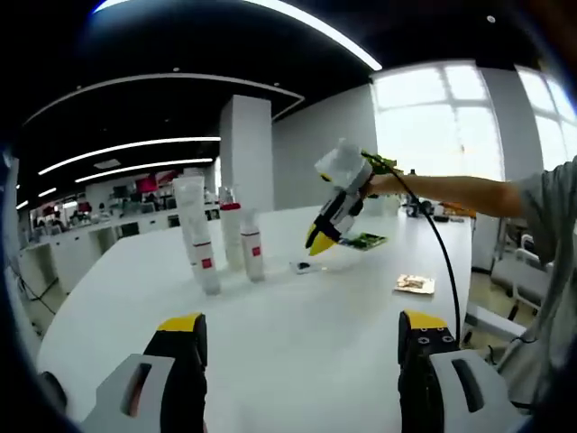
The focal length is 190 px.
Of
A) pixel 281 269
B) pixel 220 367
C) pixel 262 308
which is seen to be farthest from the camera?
pixel 281 269

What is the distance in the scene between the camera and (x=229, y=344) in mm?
167

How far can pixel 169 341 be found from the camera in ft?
0.210

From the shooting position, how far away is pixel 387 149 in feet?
7.459

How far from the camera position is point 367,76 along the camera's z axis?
6.852 feet

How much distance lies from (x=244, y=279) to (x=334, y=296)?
0.531ft

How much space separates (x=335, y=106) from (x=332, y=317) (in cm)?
329.5

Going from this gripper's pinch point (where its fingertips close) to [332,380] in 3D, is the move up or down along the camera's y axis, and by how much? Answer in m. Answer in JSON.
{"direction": "down", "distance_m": 0.076}

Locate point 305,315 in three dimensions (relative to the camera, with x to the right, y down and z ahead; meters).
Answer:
(0.009, 0.107, 0.219)

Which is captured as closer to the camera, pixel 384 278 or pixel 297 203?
pixel 384 278

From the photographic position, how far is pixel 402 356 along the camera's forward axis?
6.9 cm

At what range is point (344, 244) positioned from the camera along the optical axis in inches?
19.22

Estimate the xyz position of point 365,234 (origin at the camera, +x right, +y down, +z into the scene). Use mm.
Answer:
(206, 18, 557)

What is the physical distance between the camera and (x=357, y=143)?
255.5 cm

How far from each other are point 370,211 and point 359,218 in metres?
0.204

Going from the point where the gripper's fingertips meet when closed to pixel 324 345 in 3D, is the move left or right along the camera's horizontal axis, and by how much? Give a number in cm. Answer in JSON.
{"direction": "right", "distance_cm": 2.9}

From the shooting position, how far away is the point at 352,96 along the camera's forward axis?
7.851ft

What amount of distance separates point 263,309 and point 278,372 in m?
0.104

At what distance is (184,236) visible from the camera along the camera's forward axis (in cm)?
29.9

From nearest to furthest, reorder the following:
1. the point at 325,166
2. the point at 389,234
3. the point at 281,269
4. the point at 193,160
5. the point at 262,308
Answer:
the point at 262,308 → the point at 325,166 → the point at 281,269 → the point at 389,234 → the point at 193,160

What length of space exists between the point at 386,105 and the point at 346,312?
287.1 centimetres

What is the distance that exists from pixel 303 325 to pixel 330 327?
0.031 metres

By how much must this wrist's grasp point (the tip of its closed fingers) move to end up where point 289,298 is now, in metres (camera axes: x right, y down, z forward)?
(-0.009, 0.049, 0.136)

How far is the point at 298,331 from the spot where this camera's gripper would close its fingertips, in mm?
91

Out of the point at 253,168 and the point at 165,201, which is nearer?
the point at 253,168

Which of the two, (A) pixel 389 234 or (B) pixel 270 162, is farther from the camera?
(B) pixel 270 162

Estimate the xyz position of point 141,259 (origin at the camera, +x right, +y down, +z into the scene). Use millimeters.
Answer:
(-456, 90, 413)
